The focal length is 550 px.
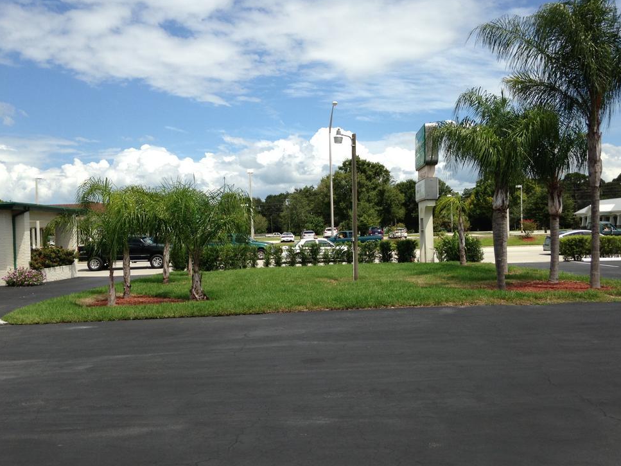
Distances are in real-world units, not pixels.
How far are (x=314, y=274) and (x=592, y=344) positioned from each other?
1152cm

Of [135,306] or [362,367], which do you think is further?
[135,306]

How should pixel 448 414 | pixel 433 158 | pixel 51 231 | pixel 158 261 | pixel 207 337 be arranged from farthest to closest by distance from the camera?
pixel 158 261 > pixel 433 158 > pixel 51 231 > pixel 207 337 > pixel 448 414

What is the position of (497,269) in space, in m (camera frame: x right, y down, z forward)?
(5.04, 0.99, 14.90)

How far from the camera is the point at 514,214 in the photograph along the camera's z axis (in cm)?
6722

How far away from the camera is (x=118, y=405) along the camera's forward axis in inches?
239

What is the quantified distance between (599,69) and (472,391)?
11295 mm

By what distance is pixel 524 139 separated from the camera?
14358mm

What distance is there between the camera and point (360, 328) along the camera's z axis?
10.3 m

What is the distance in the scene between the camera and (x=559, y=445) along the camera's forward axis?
478 centimetres

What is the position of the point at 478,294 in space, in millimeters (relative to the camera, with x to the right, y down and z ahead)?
(4161, 1531, 13706)

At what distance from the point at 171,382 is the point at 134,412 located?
1.10m

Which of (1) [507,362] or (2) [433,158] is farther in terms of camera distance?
(2) [433,158]

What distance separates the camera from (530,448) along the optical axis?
4718mm

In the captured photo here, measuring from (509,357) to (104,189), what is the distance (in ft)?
35.7

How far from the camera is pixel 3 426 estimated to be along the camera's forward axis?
5.52 meters

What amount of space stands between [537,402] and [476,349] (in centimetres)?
242

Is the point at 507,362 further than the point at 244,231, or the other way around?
the point at 244,231

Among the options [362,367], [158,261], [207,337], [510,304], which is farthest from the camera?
[158,261]

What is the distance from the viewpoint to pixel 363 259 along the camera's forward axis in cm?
2498

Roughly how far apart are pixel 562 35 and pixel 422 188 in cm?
925

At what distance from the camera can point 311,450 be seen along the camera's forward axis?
4749 millimetres

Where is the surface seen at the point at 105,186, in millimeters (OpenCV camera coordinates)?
(-5386, -1232, 14451)
